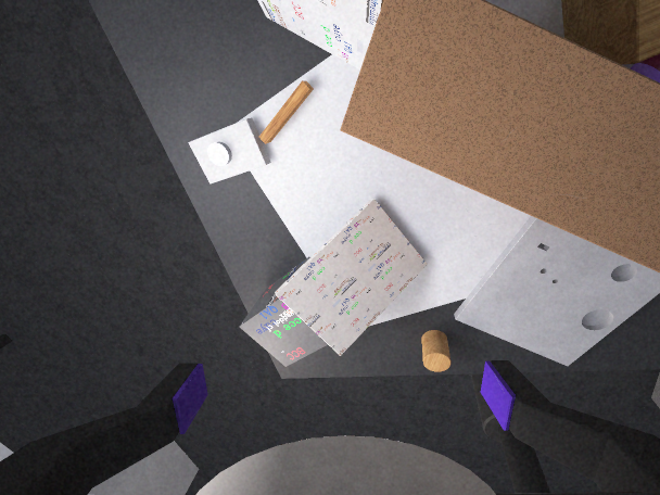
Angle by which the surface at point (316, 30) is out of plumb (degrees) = 18
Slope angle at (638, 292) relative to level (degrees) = 0
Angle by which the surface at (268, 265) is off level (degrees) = 0
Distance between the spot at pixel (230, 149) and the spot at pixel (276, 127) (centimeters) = 6
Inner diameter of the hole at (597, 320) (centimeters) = 3
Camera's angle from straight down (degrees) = 31
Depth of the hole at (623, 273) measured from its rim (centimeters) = 1
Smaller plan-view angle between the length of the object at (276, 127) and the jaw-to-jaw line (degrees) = 44
